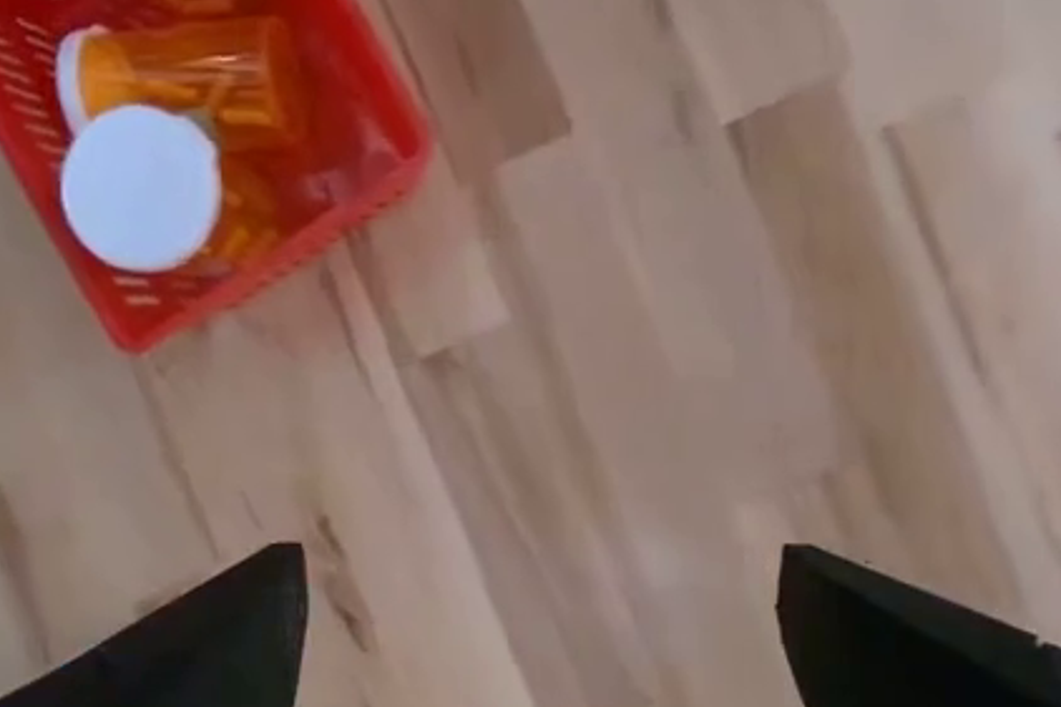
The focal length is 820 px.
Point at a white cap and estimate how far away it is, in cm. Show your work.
Pixel: (142, 172)
Edges: (140, 106), (140, 270)
Apparent size = 270 − 106 = 164 px
True size ≈ 4.5 cm
Distance = focal length × true size ÷ apparent size = 820 × 4.5 ÷ 164 = 22.5 cm
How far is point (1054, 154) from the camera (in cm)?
25.1
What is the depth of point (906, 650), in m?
0.08
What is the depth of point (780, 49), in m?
0.26
